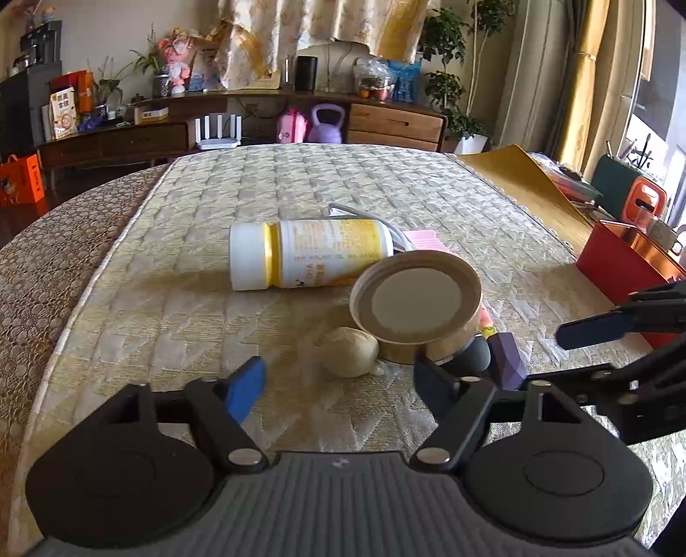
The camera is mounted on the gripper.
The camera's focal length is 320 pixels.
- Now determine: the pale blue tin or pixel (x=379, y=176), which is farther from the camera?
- This photo doesn't show any pale blue tin.
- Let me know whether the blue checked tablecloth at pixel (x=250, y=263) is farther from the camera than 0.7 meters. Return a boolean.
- There isn't a blue checked tablecloth in this view.
- Is there a yellow label in view? Return a boolean.
- true
- Depth reading at pixel (x=572, y=475)? Give it in meters.
- 0.043 meters
- Give the pixel coordinates of the quilted tablecloth.
- (x=299, y=180)
- Tell me the distance from the viewpoint to pixel (x=179, y=105). Give it in meters.
- 1.401 meters
